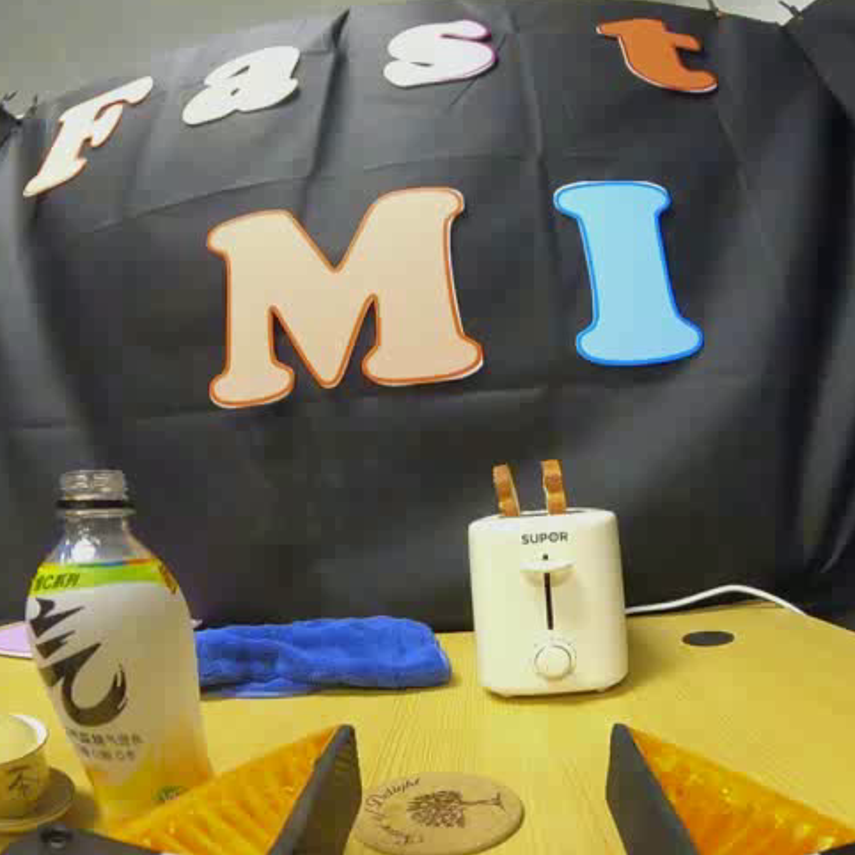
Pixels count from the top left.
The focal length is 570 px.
### Planning a pinch grasp: is the white two-slot toaster narrower than the 300 millimetres finger gap?
Yes

### If you stretched a string from the white two-slot toaster at pixel [549, 598] straight to the round brown cork coaster at pixel [435, 815], how long would it be?
233 millimetres

### depth check: the folded blue cloth vs the round brown cork coaster, which is farther
The folded blue cloth

